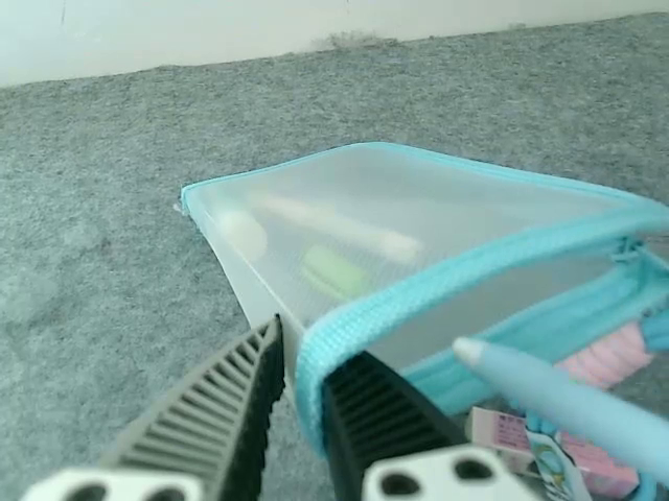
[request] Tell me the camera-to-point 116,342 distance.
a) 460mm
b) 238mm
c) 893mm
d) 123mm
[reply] b)
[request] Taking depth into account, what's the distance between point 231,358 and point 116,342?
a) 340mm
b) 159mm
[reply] b)
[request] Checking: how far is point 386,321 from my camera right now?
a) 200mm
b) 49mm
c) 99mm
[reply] c)
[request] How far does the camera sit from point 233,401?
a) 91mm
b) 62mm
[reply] a)
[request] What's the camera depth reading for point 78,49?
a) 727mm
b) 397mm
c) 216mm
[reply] b)
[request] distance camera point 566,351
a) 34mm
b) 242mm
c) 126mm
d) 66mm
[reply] c)
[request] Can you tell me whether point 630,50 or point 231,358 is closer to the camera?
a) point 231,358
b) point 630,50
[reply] a)
